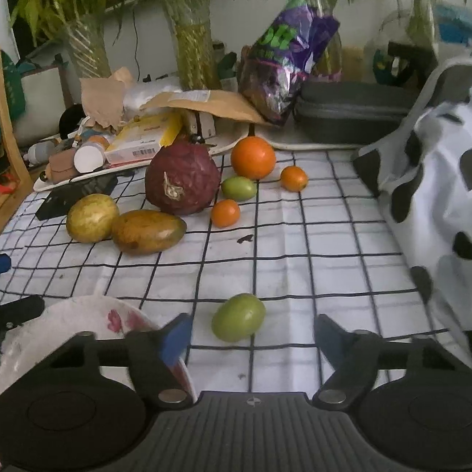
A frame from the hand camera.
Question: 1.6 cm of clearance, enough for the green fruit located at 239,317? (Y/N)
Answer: N

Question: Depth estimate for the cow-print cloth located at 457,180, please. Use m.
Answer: Roughly 0.19 m.

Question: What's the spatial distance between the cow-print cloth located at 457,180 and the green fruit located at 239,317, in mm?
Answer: Close to 219 mm.

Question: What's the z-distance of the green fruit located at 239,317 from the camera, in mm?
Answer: I'd say 175 mm.

